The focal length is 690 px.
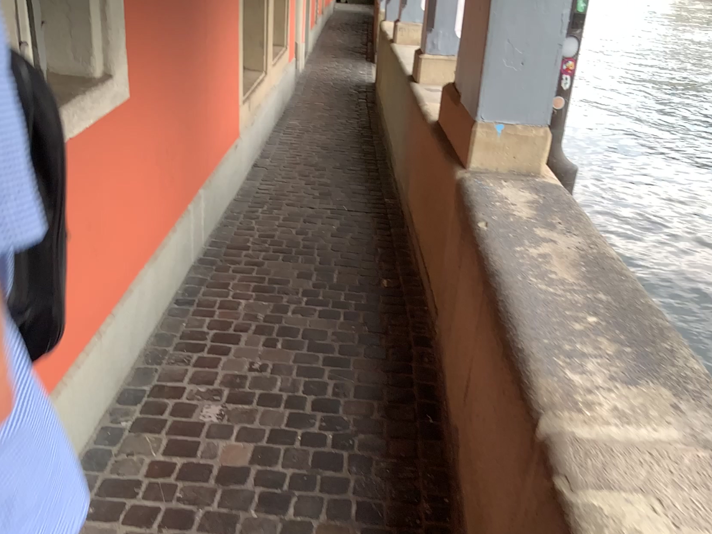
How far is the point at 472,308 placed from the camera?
2.01m

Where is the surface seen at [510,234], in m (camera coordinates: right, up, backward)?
(0.47, 0.10, -2.09)

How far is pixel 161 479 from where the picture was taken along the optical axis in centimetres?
194

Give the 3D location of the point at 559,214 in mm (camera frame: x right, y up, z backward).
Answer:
(672, 174, -2276)

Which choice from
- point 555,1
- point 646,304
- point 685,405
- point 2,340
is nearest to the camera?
point 2,340

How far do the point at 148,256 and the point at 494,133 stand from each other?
1415mm

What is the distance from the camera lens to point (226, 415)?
2237 millimetres

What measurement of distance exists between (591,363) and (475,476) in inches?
17.6

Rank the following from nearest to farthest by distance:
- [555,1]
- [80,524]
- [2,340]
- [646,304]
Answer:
[2,340] < [80,524] < [646,304] < [555,1]

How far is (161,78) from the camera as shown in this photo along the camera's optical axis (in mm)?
2636

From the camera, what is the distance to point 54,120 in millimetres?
649

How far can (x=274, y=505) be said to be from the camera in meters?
1.89

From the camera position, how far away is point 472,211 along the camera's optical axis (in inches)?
90.6

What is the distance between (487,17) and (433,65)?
179 centimetres

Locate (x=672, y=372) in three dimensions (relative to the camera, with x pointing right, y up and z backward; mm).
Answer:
(654, -219, -1420)

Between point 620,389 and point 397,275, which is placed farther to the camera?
point 397,275

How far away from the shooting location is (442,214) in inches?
105

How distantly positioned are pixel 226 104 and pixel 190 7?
0.98 meters

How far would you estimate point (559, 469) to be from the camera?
114 centimetres

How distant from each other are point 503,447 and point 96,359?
1.31 metres

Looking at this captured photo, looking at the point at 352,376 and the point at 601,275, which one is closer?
the point at 601,275

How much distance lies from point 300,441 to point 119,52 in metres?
1.34

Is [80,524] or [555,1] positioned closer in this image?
[80,524]
